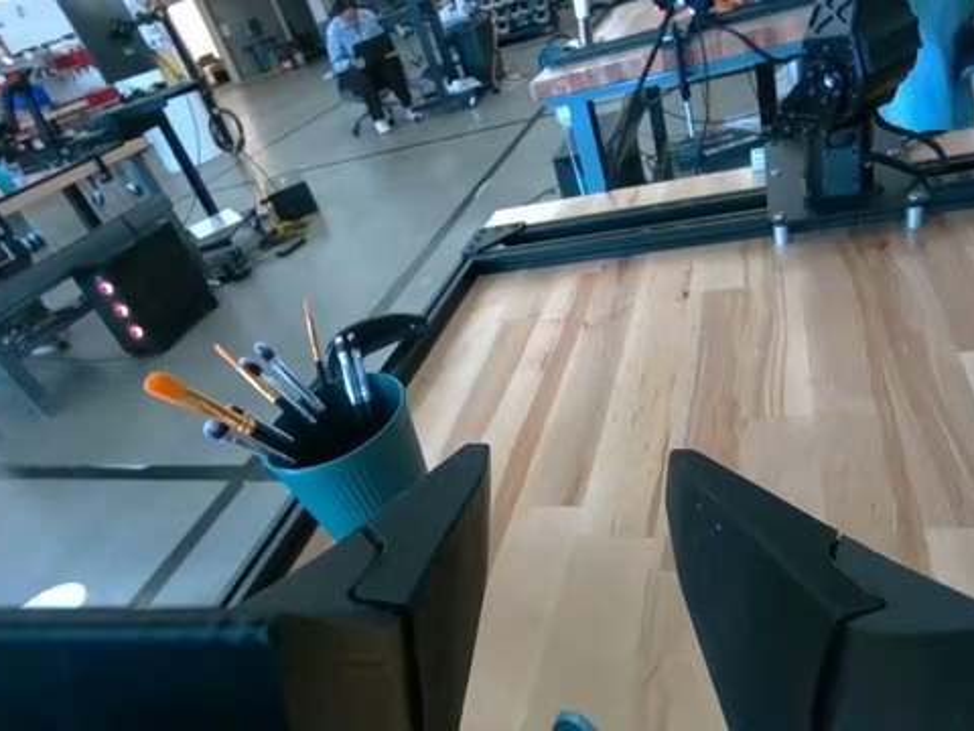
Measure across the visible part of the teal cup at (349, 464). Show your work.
Real span ~ 7.2 cm
Endpoints: (302, 505), (409, 415)
Span in the image = sqrt((409 - 302)**2 + (505 - 415)**2) = 140 px
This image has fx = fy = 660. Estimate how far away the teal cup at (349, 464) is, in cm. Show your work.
Distance = focal length * real span / span in the image = 660 * 7.2 / 140 = 33.9 cm
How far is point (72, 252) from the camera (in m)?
2.944
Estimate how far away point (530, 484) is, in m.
0.428
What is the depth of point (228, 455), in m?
2.209
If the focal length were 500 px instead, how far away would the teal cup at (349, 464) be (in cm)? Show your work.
Distance = focal length * real span / span in the image = 500 * 7.2 / 140 = 25.7 cm
